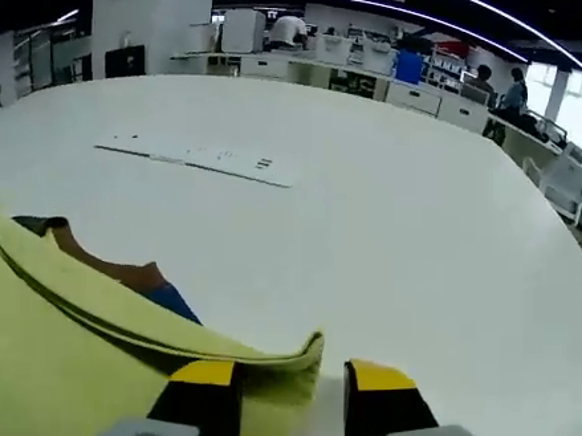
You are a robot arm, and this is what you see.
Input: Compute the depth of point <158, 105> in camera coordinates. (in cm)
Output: About 48.8 cm
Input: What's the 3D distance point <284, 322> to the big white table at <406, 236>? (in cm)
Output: About 13.3 cm
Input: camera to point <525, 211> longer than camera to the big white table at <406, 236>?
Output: Yes
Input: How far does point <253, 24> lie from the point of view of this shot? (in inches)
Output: About 72.0 in
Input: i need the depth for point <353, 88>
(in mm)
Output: About 4232 mm
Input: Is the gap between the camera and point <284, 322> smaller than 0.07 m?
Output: No
